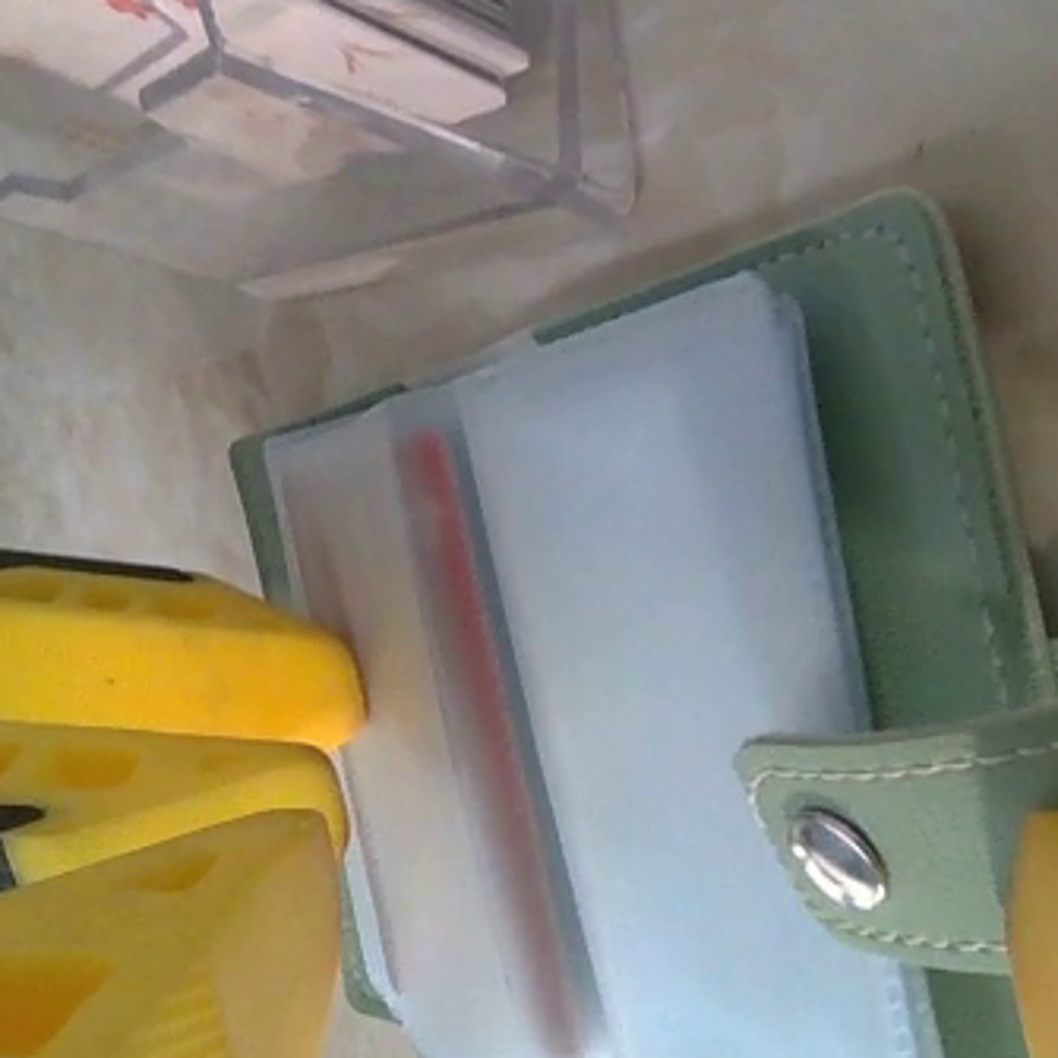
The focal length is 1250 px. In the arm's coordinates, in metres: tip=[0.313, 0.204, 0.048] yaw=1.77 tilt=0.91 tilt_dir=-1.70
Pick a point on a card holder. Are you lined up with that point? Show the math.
Card holder: pixel (1002, 721)
Going straight down, the gripper lands at: (822, 806)
Error right in the picture ≈ 0.015 m
Error up in the picture ≈ 0.011 m
Picture right, in the arm's axes = (cos(yaw), sin(yaw)) = (cos(1.77), sin(1.77)) = (-0.198, 0.980)
Picture up, in the arm's axes = (-sin(yaw), cos(yaw)) = (-0.980, -0.198)
Move = error right × picture right + error up × picture up = 0.015 × (-0.198, 0.980) + 0.011 × (-0.980, -0.198) = (-0.014, 0.013) m
Target = tip + move = (0.313, 0.204) + (-0.014, 0.013) = (0.299, 0.217) m
Length of the move = √((-0.014)² + 0.013²) = 0.019 m
Lined up (within 0.02 m)? 0.019 < 0.02, so yes
